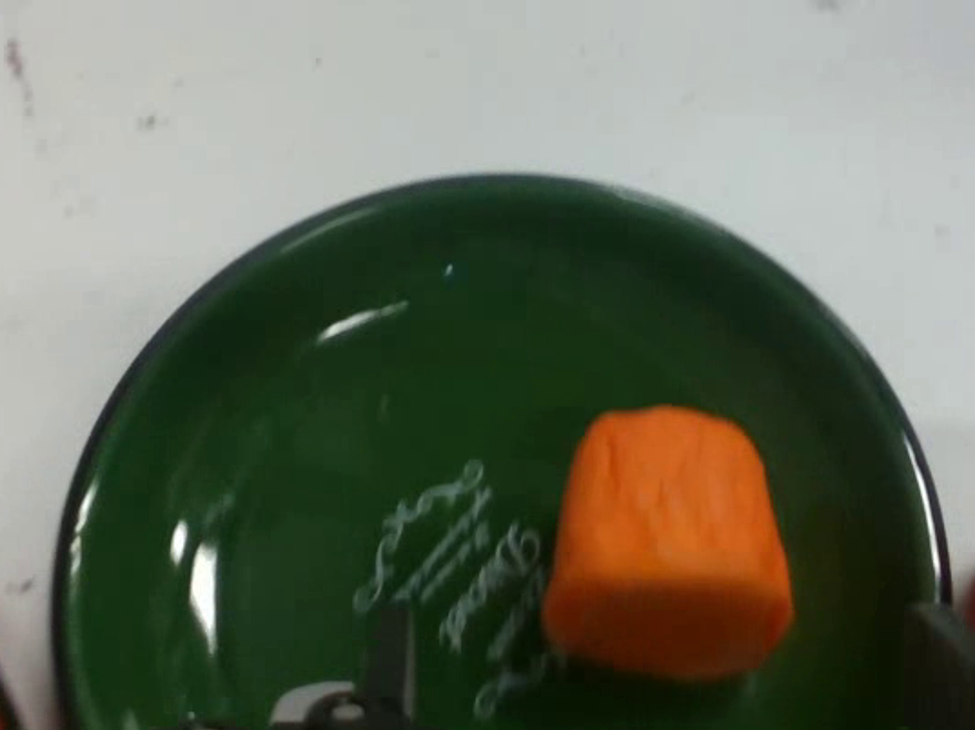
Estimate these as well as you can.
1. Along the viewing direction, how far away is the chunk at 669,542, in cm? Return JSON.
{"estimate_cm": 24.0}
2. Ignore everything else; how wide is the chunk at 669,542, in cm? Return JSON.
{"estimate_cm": 5.2}
